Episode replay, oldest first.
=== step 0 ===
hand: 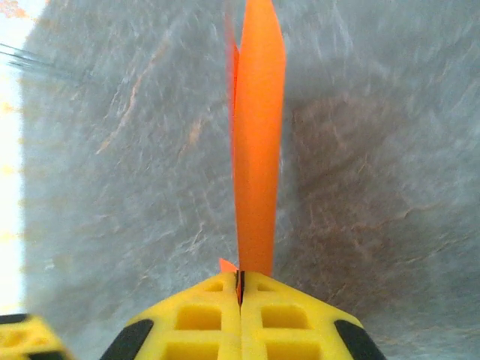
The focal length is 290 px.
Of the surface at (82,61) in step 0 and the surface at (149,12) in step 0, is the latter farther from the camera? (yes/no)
No.

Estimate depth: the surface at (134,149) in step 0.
0.299 m.

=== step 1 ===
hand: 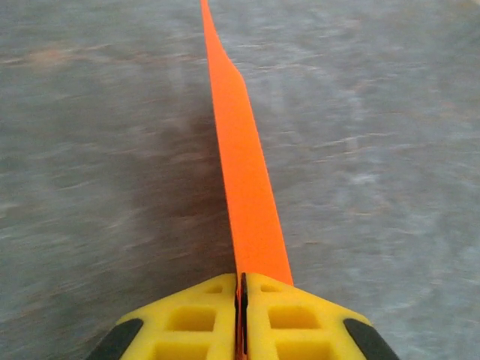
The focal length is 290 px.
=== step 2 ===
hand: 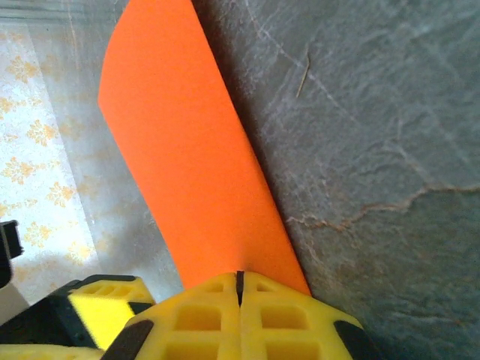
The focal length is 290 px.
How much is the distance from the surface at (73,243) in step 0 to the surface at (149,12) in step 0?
0.314 m.

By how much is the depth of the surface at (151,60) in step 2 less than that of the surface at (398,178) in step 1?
0.130 m.

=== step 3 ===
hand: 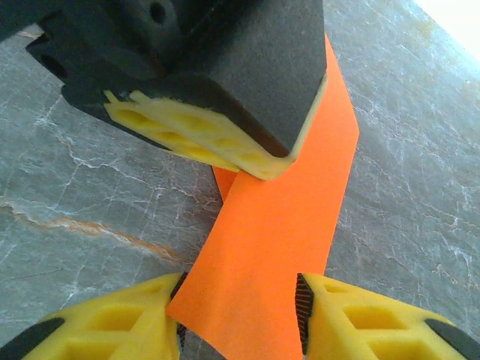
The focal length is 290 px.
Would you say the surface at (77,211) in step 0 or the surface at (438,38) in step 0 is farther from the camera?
The surface at (77,211) in step 0.

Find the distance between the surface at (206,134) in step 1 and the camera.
0.165 m.

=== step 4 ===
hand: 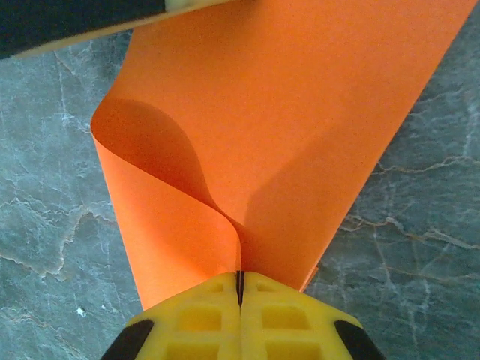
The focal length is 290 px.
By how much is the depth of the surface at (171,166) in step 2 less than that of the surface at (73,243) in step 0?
0.283 m.

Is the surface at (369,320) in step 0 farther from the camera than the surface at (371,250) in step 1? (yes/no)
No.

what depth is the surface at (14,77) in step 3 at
0.139 m.

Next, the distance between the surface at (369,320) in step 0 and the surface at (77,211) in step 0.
0.382 m.

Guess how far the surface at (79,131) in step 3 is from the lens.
0.142 m.

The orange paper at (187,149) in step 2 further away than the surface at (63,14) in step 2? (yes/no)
No.

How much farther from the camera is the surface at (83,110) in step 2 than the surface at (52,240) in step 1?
0.170 m.

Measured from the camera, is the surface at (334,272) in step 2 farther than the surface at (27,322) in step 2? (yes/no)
No.

